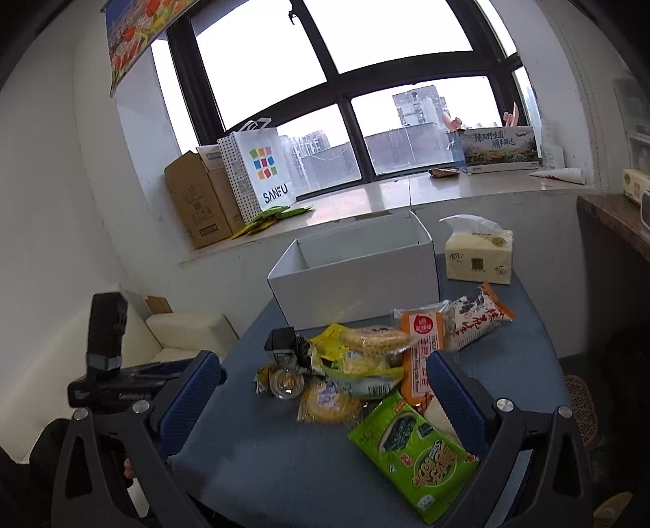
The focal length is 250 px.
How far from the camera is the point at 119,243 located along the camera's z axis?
1.010 metres

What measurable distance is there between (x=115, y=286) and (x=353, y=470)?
137.7 centimetres

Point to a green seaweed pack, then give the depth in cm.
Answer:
(410, 451), 19.0 cm

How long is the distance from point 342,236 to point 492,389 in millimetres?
452

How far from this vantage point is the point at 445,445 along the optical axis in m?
0.172

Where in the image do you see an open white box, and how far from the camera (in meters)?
(358, 280), 0.403 meters

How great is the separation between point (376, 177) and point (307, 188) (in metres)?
0.349

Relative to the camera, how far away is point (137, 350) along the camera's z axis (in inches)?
40.03

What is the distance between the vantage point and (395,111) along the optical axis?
858 millimetres

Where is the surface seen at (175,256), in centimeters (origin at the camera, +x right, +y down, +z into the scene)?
(-61.2, -10.6, 92.5)

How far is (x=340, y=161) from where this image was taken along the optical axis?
1.068 meters

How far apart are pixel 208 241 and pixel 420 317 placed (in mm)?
916

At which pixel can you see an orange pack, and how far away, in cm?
(421, 358), 27.2 cm

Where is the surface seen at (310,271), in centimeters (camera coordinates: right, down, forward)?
(-1.6, -1.6, 40.9)

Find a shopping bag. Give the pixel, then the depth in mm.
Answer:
[260,171], 951 mm

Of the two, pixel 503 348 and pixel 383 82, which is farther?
pixel 383 82

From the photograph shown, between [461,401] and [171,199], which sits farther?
[171,199]

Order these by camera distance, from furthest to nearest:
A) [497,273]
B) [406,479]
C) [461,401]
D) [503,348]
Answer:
[497,273], [503,348], [406,479], [461,401]

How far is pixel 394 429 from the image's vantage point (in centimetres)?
21.8

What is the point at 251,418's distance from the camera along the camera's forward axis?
31.4cm

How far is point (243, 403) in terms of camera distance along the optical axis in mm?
344

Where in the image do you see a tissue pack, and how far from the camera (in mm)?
(479,256), 376 mm
